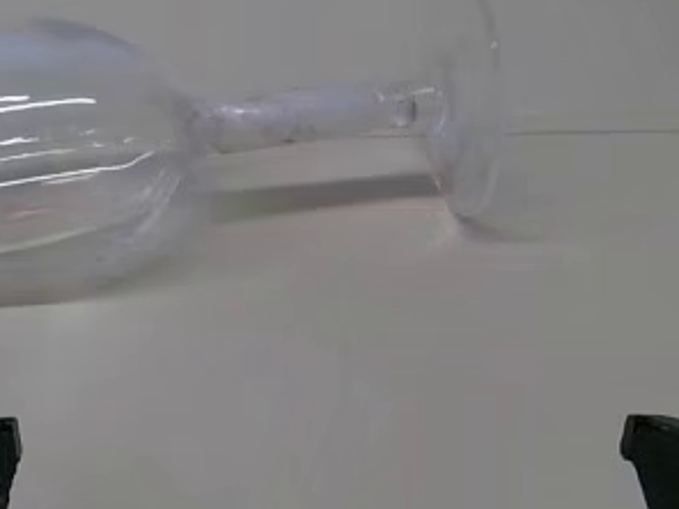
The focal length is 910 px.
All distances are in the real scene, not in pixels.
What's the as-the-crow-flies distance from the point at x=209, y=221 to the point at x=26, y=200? roughly 2.1 inches
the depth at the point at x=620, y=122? roughly 12.4 inches
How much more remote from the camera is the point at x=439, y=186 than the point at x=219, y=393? roughly 2.5 inches
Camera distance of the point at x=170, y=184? roughly 10.7 inches
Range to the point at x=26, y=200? roughly 10.1 inches
